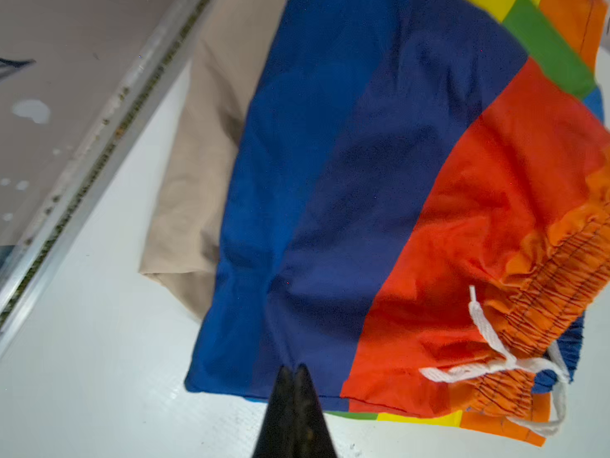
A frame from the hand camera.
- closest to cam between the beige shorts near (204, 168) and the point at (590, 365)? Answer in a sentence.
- Depth-wise, of the beige shorts near (204, 168) and the point at (590, 365), the nearer is the beige shorts near (204, 168).
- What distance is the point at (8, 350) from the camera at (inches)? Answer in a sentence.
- The camera is separated from the point at (8, 350) by 8.2 inches.
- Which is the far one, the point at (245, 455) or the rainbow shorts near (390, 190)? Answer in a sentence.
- Of the point at (245, 455) and the rainbow shorts near (390, 190), the one sitting further away is the point at (245, 455).
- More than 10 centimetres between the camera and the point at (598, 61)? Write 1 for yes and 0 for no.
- 1
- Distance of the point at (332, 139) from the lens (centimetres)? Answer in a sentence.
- The point at (332, 139) sits 17.8 centimetres from the camera.
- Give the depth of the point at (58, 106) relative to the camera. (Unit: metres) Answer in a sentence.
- Measured from the camera, the point at (58, 106) is 0.214 metres away.
